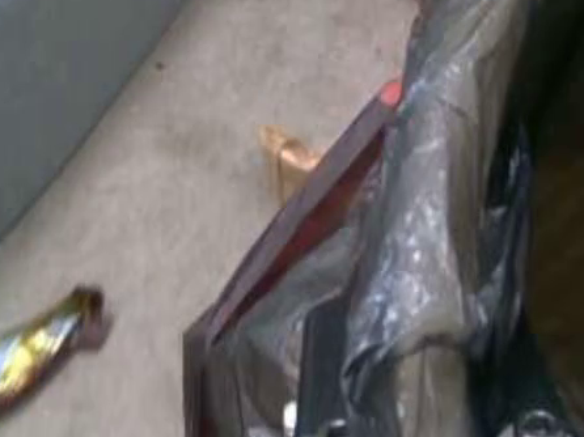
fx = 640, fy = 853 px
Find the depth of the surface at (269, 56).
Answer:
38.3 inches
distance camera the surface at (211, 114)
Answer:
35.1 inches
Give me the range from the camera to the surface at (118, 206).
Answer:
30.9 inches
The surface at (144, 187) to the surface at (118, 206), how far?
Answer:
1.4 inches
